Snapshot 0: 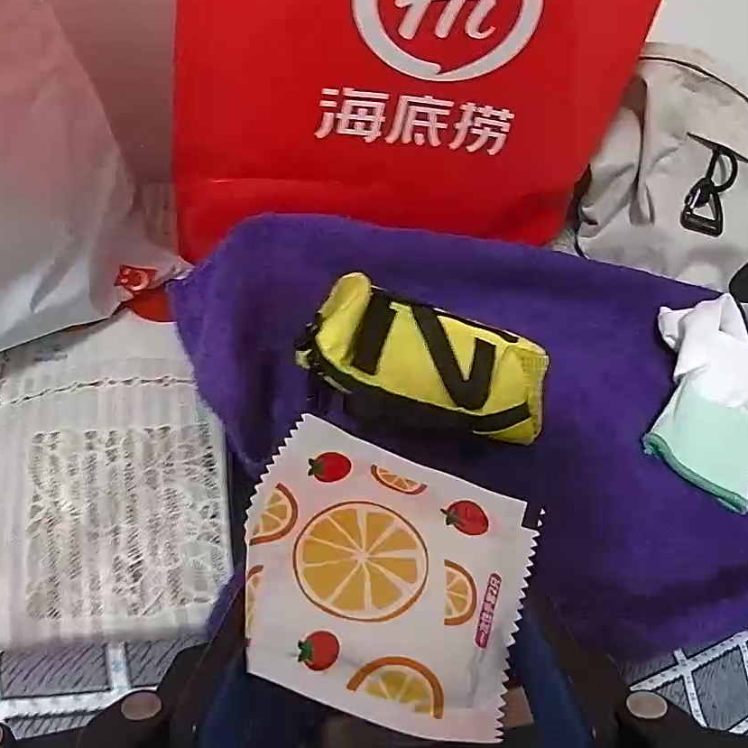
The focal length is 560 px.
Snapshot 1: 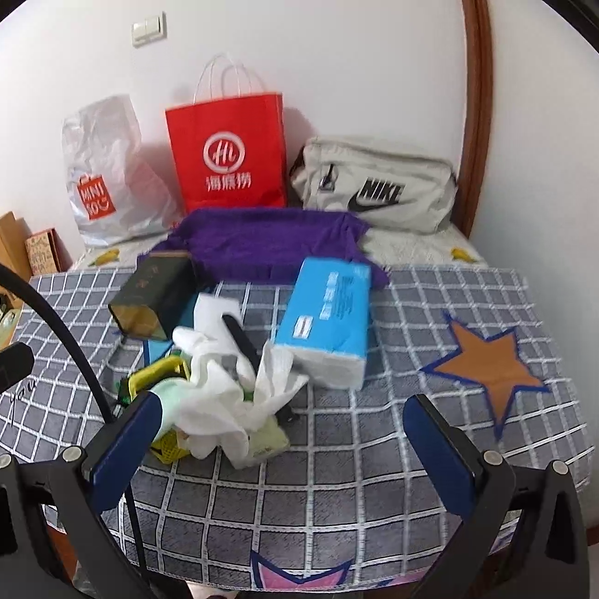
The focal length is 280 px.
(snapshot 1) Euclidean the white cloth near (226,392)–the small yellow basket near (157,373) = 9.8 cm
